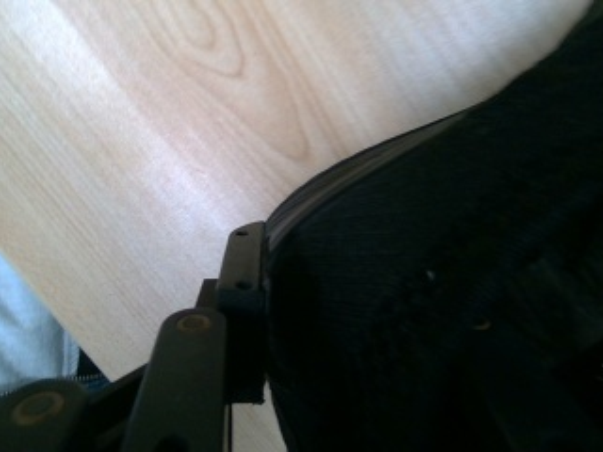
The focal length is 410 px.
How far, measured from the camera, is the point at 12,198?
151 millimetres

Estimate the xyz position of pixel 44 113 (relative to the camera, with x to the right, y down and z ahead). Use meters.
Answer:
(-0.095, -0.041, 0.145)

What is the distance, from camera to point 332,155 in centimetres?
14.6

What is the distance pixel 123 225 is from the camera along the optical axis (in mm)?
152

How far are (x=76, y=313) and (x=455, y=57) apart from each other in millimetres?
170

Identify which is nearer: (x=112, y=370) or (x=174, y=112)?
(x=174, y=112)

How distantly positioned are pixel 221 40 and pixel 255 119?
0.029m

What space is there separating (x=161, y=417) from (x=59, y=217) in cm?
13.0

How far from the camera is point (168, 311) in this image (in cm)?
15.9

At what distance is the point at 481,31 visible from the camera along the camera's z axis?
13.8cm

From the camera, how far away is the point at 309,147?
0.479 ft

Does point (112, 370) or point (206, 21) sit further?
point (112, 370)

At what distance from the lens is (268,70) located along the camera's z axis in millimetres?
141

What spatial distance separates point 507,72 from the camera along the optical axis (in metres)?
0.141

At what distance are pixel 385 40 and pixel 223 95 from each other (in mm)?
58

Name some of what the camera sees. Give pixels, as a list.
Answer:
- black shoe (490,283)

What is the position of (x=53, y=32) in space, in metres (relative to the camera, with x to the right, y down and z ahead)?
(-0.088, -0.069, 0.139)
